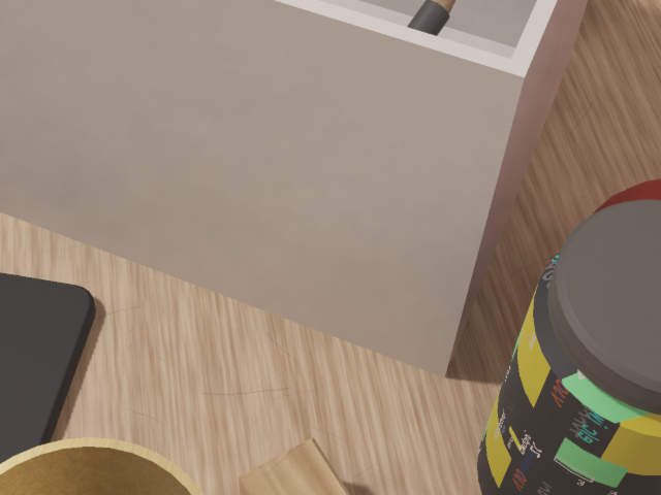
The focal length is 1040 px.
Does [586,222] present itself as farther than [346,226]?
No

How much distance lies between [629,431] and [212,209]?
178mm

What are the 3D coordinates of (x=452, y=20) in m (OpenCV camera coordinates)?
(0.063, -0.117, 0.533)

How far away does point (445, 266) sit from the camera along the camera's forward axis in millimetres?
362

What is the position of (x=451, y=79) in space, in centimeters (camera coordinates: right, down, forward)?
(3.4, -4.7, 29.3)

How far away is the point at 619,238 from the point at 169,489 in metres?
0.154

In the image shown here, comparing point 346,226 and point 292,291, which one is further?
point 292,291

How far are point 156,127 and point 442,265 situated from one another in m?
0.112

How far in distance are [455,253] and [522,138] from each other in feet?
0.163

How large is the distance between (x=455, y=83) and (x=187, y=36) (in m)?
0.087

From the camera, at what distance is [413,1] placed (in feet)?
1.750

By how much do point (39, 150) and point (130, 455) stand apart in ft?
0.481

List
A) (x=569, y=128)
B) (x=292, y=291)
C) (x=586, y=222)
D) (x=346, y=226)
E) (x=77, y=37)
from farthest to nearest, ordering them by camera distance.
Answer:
(x=569, y=128), (x=292, y=291), (x=346, y=226), (x=77, y=37), (x=586, y=222)

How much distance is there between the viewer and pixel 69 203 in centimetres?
43.1

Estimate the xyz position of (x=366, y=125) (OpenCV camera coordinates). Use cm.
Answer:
(1.1, -3.8, 32.2)

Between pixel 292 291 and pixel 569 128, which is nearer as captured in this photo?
pixel 292 291

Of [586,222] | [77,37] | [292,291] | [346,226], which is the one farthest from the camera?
[292,291]

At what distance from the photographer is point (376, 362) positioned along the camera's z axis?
16.66 inches

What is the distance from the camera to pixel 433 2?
0.448 m

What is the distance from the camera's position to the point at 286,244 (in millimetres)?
391

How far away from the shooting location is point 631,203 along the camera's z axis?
1.001 ft

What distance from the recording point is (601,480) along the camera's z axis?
31.2 centimetres

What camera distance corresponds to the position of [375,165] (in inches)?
13.20
